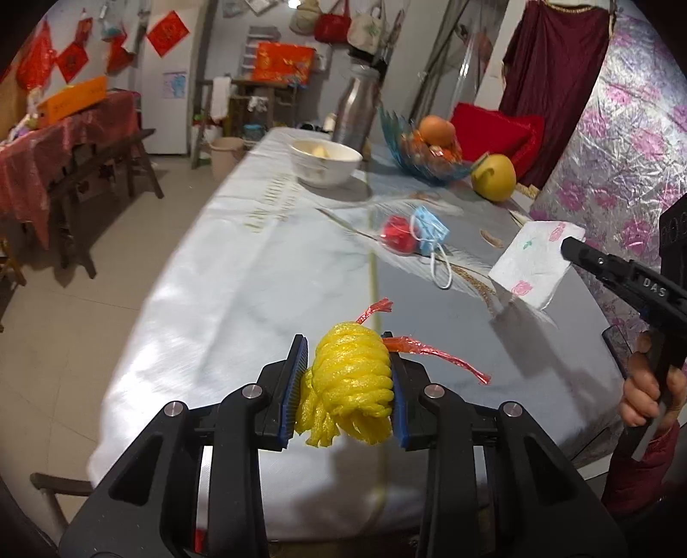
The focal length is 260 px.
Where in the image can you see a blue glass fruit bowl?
[430, 159]

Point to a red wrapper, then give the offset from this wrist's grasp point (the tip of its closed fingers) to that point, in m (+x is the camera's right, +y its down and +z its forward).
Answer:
[397,234], offset (0.064, -0.083, 0.179)

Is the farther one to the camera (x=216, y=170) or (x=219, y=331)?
(x=216, y=170)

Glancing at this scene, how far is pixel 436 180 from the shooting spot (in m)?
0.551

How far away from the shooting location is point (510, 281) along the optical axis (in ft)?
0.677

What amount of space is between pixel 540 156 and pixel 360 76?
2.549ft

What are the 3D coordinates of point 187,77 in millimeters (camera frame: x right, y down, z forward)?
(-1278, -1605, 1405)

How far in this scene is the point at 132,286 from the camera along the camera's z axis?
92.8 centimetres

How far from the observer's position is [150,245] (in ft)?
3.708

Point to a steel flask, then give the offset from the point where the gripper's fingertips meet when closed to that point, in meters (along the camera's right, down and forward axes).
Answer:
(357, 107), offset (0.023, -0.346, 0.292)

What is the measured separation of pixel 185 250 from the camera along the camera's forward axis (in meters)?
0.238

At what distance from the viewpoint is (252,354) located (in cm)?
18.3

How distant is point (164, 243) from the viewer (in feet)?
3.833

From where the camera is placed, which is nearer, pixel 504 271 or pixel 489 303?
pixel 504 271

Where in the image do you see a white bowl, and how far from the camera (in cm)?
(324,161), 34.0 cm

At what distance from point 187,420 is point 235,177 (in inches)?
15.34

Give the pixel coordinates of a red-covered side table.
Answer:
(65, 146)

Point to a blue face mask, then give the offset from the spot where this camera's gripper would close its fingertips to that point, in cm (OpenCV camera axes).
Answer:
[430, 232], offset (10.8, -8.8, 18.7)

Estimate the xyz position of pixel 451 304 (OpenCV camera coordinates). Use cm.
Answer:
(11.8, 3.2, 27.6)

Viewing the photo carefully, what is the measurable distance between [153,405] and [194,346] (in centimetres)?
5.8

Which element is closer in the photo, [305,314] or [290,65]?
[305,314]

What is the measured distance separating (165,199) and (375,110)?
1622mm

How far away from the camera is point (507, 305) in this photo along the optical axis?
0.300 m
